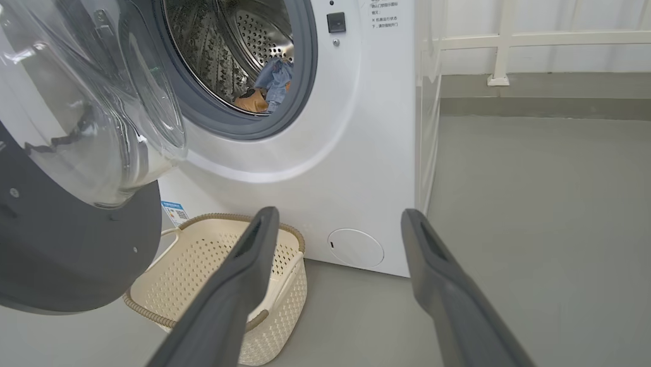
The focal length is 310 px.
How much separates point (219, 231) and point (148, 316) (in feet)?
0.645

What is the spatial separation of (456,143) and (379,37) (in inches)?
25.64

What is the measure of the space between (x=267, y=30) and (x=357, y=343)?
64.2cm

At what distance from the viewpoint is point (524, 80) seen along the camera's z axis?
3.178 feet

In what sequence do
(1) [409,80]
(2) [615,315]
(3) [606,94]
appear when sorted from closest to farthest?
(1) [409,80] < (2) [615,315] < (3) [606,94]

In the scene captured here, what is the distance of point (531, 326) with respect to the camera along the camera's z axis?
0.458 m

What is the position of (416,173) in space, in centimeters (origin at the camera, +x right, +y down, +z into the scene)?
(12.3, -1.3, 41.7)

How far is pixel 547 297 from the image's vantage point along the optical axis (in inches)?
19.28

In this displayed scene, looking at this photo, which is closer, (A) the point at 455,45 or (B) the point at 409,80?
(B) the point at 409,80

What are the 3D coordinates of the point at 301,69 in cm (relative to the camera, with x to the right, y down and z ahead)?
(-3.1, -14.8, 39.6)

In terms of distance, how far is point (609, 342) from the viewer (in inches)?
16.54

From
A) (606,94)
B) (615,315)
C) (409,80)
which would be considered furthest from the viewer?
(606,94)

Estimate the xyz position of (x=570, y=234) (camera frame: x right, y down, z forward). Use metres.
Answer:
(0.464, 0.097, 0.580)

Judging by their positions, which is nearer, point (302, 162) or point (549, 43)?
point (302, 162)

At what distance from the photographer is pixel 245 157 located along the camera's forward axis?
540 mm

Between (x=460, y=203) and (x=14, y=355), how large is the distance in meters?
0.941

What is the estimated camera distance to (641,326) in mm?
426

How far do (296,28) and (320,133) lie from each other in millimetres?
145

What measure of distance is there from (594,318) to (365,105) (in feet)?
1.512

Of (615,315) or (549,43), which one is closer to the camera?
(615,315)

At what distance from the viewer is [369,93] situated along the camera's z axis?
0.369 m

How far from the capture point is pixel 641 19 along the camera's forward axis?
2.574 ft

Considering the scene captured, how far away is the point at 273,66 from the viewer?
0.557 metres
